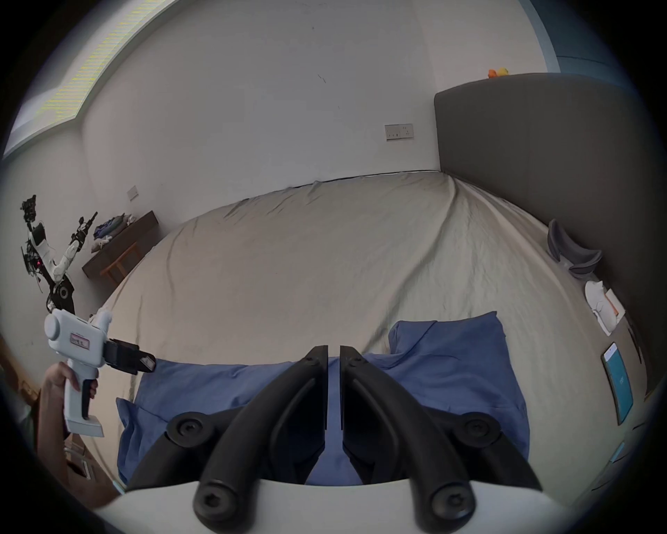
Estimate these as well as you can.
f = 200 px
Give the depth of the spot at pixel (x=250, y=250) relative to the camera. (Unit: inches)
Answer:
23.3 inches
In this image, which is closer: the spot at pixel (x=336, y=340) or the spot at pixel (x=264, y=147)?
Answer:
the spot at pixel (x=336, y=340)
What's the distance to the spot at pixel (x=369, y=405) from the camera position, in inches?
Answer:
2.5 inches
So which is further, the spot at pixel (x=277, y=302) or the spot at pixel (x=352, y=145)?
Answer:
the spot at pixel (x=352, y=145)
